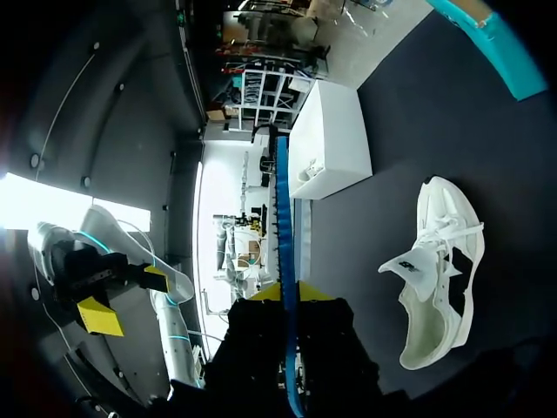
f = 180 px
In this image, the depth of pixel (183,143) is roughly 14.1 feet.
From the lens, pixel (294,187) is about 2.5 feet away.
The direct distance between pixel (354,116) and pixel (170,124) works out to 16.1 feet.
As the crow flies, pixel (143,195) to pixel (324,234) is 13.0 feet.
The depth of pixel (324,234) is 2.4 feet.
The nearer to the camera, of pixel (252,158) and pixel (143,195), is pixel (143,195).
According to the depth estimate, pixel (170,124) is 11.5 feet from the camera.
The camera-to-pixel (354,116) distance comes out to 1.5 feet.
